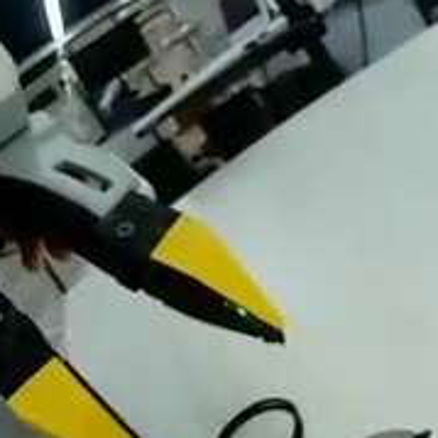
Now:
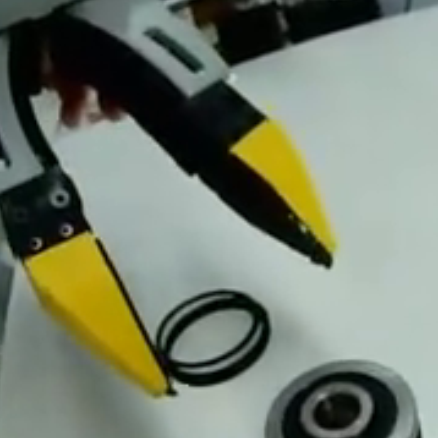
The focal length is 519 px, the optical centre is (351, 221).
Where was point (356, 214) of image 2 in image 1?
[355, 287]
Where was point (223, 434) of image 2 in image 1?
out of view
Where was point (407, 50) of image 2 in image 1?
[373, 105]
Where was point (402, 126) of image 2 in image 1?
[382, 185]
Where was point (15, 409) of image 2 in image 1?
out of view
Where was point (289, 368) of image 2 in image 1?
out of view
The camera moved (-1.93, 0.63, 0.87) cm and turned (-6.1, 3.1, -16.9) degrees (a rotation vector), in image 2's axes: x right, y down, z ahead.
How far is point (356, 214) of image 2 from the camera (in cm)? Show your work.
Same point in image 1: (355, 287)
Lens distortion: small
Without the rotation = (355, 287) rotated by (6.1, -3.1, 16.9) degrees = (316, 226)
Disparity in x = 316 - 356 = -40 px
Pixels from centre = 316 - 351 = -35 px
Depth = (focal length * move right - pixels from centre * move ahead) / disparity = (519 * (-1.93) - (-35) * 0.87) / (-40) = (-1001.67 - (-30.45)) / (-40) = -971.22 / (-40) = 24.3 cm
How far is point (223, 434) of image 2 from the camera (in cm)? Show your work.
Same point in image 1: out of view, so can't triangulate
Depth: about 15.3 cm
